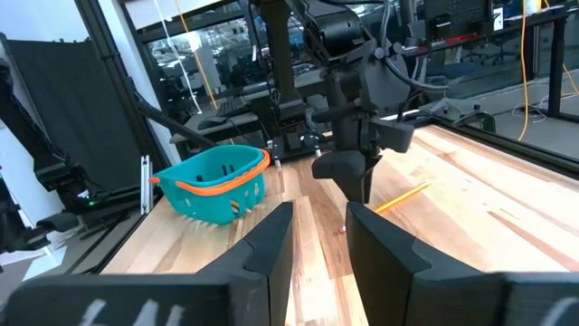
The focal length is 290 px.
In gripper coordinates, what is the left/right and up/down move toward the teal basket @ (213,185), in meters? Left: 0.139 m, then down: 0.140 m
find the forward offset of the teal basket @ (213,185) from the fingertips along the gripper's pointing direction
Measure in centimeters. Around 32.7 cm
